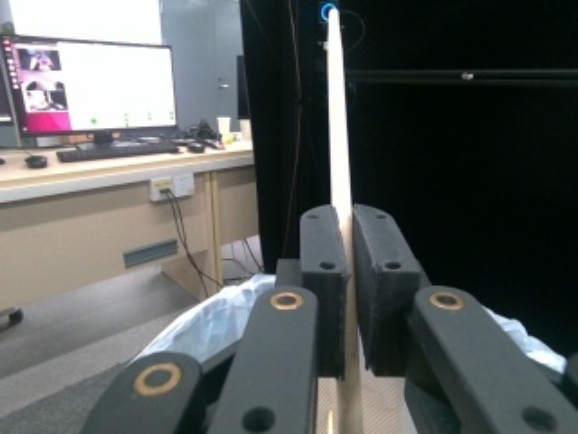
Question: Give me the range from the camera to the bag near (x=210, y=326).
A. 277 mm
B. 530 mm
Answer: A

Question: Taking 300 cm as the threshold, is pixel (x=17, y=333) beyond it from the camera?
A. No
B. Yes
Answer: A

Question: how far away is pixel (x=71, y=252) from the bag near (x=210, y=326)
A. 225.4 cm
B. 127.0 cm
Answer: B

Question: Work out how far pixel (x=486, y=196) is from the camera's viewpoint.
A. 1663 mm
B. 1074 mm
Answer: B

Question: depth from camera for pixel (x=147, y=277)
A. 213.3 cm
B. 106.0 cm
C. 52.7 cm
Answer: A

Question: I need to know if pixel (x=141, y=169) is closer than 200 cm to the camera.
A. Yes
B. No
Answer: A

